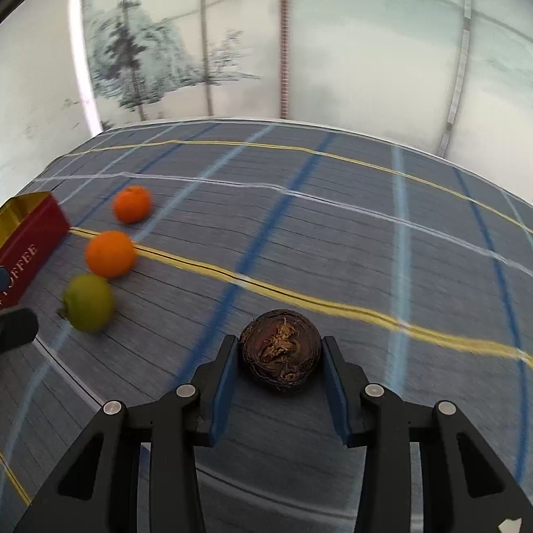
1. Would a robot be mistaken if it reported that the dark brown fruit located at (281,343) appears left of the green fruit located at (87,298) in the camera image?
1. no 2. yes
2.
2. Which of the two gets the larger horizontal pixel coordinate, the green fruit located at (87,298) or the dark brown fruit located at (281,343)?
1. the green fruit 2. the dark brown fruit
2.
